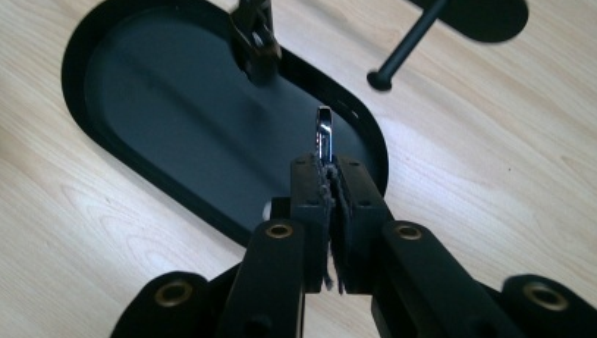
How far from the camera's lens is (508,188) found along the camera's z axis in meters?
0.289

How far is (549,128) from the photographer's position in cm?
29.8

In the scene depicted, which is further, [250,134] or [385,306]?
[250,134]

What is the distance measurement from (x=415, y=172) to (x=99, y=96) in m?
0.298

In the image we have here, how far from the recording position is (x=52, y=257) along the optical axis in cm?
27.2

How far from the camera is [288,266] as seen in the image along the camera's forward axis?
62 millimetres

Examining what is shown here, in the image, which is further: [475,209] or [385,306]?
[475,209]

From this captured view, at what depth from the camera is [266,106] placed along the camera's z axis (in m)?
0.291

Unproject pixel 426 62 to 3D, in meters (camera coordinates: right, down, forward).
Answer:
(0.122, -0.102, 0.304)

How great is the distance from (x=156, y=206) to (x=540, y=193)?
1.137 ft

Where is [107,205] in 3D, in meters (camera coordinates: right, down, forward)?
(-0.168, 0.032, 0.279)

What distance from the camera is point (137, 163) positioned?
279 mm

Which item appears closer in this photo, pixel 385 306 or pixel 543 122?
pixel 385 306

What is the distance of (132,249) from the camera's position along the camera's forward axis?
27.4 centimetres

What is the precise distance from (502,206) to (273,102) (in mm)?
228

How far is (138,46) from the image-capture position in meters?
0.297

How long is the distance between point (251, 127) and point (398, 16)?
0.180 m

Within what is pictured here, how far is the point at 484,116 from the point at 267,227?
0.294m

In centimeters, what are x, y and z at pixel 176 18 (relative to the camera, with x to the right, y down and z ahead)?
(-11.5, -14.2, 30.0)

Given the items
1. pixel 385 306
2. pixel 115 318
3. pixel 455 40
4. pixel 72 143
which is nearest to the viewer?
pixel 385 306

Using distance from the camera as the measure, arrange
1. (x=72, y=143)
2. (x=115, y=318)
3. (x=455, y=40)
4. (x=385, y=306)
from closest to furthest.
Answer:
(x=385, y=306), (x=115, y=318), (x=72, y=143), (x=455, y=40)

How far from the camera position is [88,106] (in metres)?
0.290
